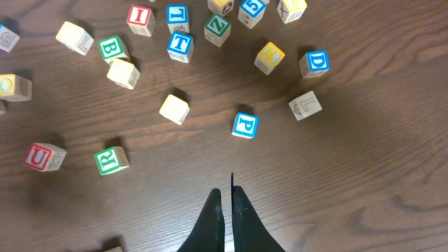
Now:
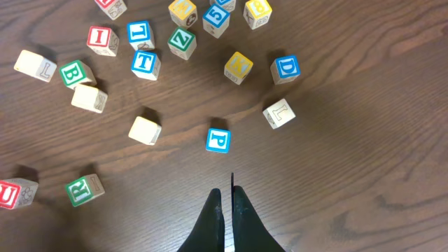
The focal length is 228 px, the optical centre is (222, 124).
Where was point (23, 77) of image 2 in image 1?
[61, 48]
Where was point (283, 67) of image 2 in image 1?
[313, 61]
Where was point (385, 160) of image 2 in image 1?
[404, 162]
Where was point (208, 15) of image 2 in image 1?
[245, 4]
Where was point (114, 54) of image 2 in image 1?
[149, 35]
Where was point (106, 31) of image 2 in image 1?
[146, 11]
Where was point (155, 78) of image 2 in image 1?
[187, 60]
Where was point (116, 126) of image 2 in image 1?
[145, 103]
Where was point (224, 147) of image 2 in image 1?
[251, 132]
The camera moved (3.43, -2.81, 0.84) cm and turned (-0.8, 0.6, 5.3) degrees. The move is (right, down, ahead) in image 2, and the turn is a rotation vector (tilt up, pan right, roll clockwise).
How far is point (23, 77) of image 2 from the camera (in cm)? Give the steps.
In image 1: (61, 48)
Lens distortion: small
Corrected for the turn = (61, 48) rotated by (0.8, -0.6, -5.3) degrees = (50, 59)
Disparity in x = 50 - 23 = 27 px
Pixels from centre = 50 - 222 = -172 px
Depth = (focal length · move right - pixels from centre · move ahead) / disparity = (228 · 3.43 - (-172) · 0.84) / 27 = (782.04 - (-144.48)) / 27 = 926.52 / 27 = 34.3 cm
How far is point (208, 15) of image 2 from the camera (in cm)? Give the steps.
In image 1: (245, 4)
Lens distortion: small
Corrected for the turn = (245, 4) rotated by (0.8, -0.6, -5.3) degrees = (231, -2)
Disparity in x = 231 - 208 = 23 px
Pixels from centre = 231 - 222 = 9 px
Depth = (focal length · move right - pixels from centre · move ahead) / disparity = (228 · 3.43 - 9 · 0.84) / 23 = (782.04 - 7.56) / 23 = 774.48 / 23 = 33.7 cm
